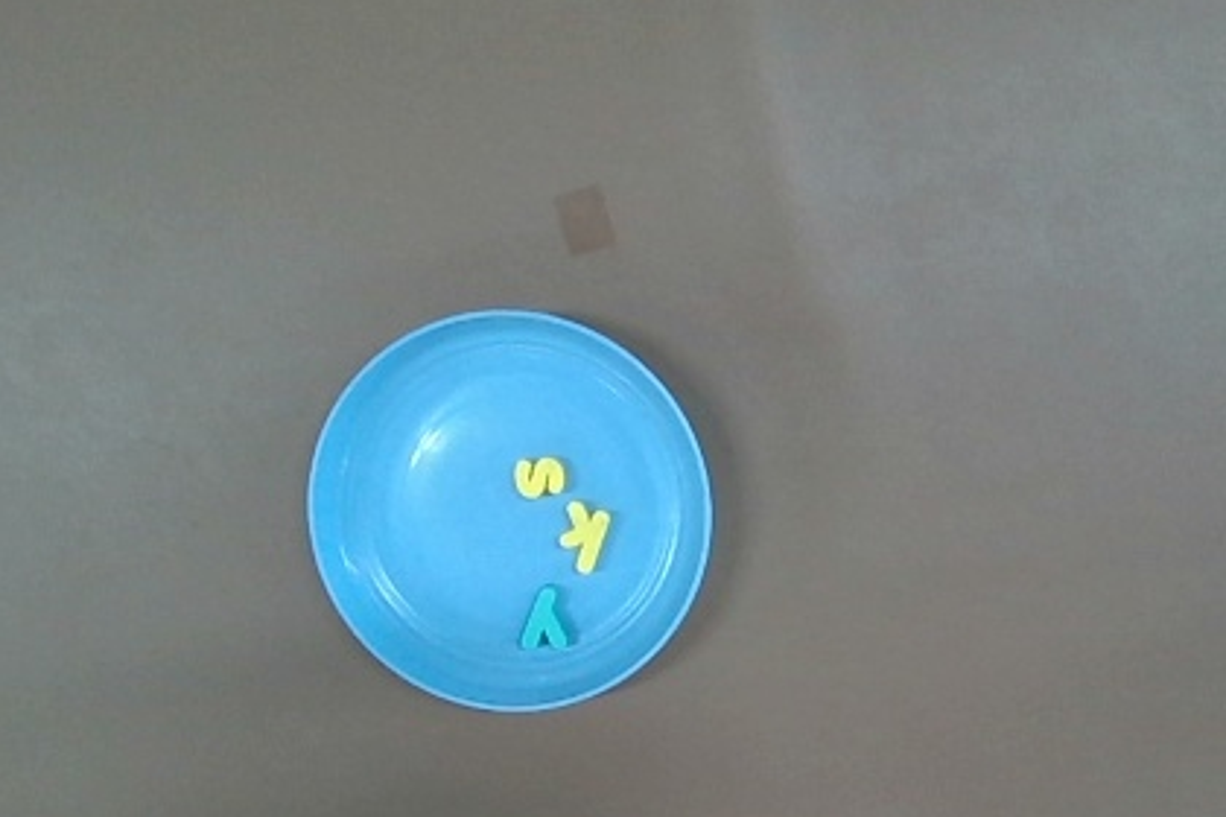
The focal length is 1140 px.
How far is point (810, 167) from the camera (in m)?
0.551
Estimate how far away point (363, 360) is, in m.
0.567
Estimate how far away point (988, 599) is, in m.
0.584
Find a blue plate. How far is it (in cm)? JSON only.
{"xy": [439, 515], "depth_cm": 57.2}
